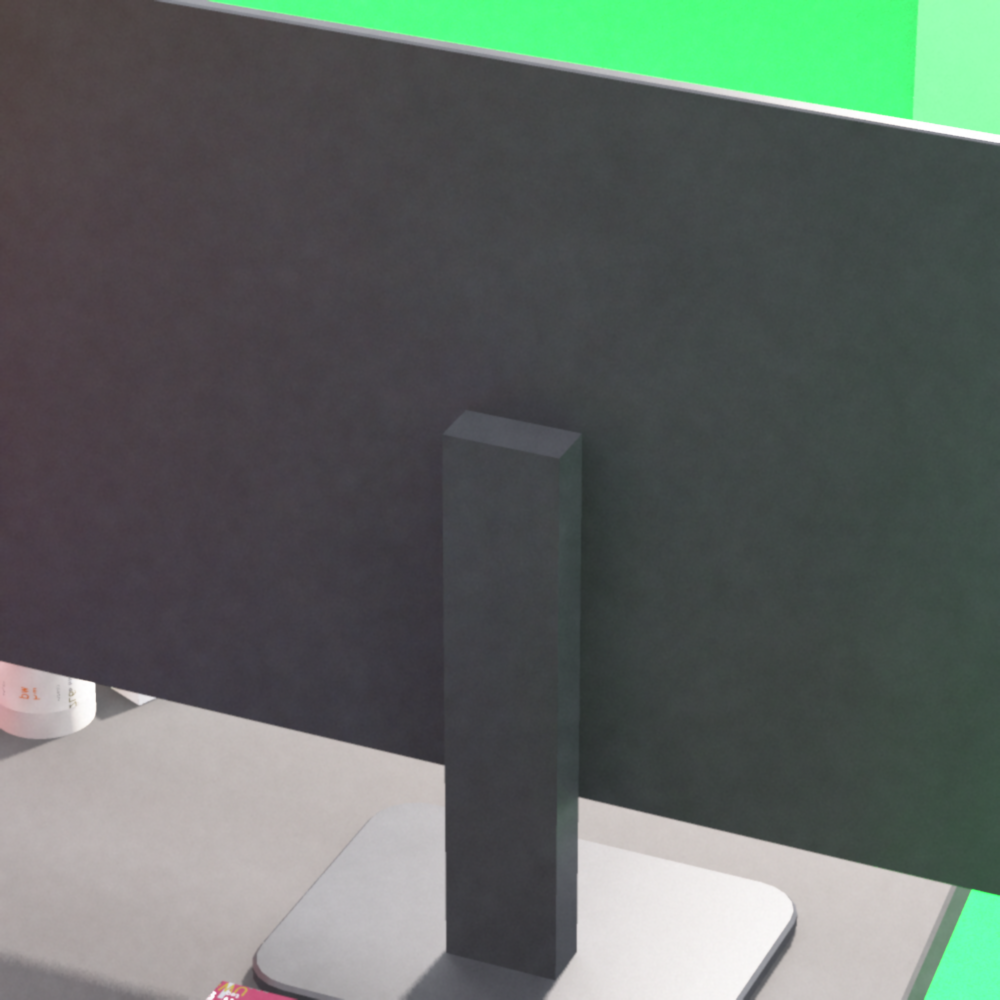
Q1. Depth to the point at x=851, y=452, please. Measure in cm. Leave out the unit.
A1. 185

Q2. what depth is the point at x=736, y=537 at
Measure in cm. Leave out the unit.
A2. 189

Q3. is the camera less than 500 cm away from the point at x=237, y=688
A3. Yep

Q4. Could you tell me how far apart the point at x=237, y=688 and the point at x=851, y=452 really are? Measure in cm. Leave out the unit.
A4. 35

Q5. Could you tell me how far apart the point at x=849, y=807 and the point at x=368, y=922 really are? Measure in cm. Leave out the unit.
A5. 25

